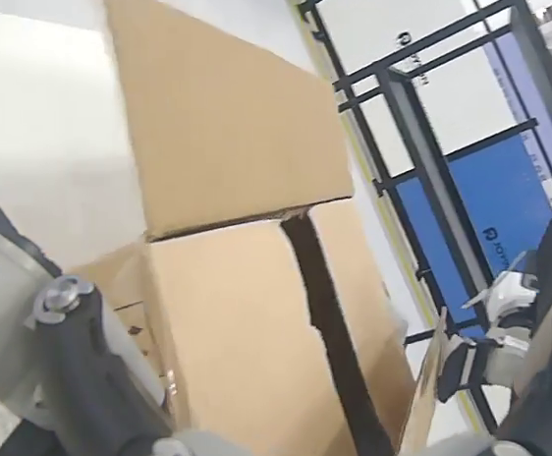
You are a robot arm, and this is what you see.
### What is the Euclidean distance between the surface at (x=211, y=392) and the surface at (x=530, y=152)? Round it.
Looks like 123 inches.

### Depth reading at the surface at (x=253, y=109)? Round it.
It's about 12 inches away.

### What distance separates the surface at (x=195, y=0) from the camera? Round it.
Roughly 79 inches from the viewpoint.

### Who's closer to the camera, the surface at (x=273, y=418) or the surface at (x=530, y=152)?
the surface at (x=273, y=418)

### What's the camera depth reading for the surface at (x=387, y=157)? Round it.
Around 128 inches.

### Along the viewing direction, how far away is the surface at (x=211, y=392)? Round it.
Somewhere near 9 inches.

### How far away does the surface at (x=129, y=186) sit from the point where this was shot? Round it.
The surface at (x=129, y=186) sits about 17 inches away.

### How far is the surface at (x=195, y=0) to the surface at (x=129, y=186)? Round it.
72 inches

